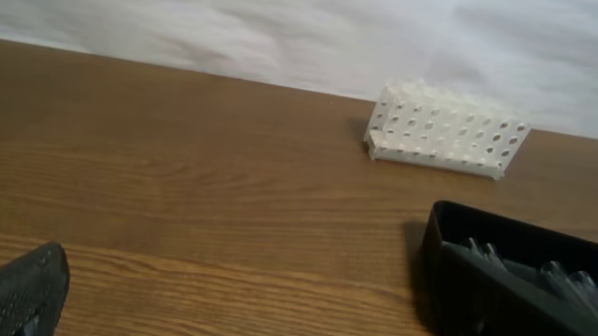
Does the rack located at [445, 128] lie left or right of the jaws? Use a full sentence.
From the hand's current position, the rack located at [445, 128] is to the right.
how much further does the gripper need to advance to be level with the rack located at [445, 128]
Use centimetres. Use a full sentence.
The forward distance from the fingertips along the gripper's pointing direction to the rack located at [445, 128] is 35.8 cm.
